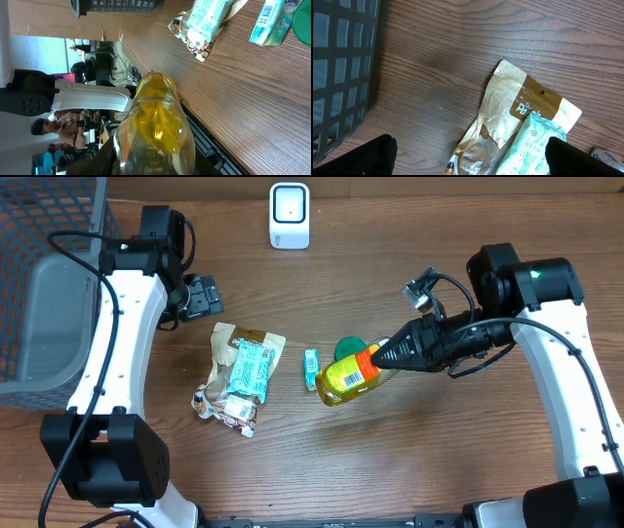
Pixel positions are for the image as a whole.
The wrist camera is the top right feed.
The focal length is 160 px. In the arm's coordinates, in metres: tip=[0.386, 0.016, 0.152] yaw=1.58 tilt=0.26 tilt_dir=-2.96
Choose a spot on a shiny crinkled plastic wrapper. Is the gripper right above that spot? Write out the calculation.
Shiny crinkled plastic wrapper: pixel (532, 145)
Spot straight below the gripper: (473, 89)
Error right in the picture ≈ 0.082 m
Error up in the picture ≈ -0.066 m
Picture right, in the arm's axes = (cos(yaw), sin(yaw)) = (cos(1.58), sin(1.58)) = (-0.009, 1.000)
Picture up, in the arm's axes = (-sin(yaw), cos(yaw)) = (-1.000, -0.009)
Move = error right · picture right + error up · picture up = 0.082 · (-0.009, 1.000) + (-0.066) · (-1.000, -0.009) = (0.065, 0.083) m
New position = tip + move = (0.386, 0.016) + (0.065, 0.083) = (0.451, 0.099) m
Length of the move = √(0.065² + 0.083²) = 0.105 m
Lined up (within 0.02 m)? 0.105 ≥ 0.02, so no
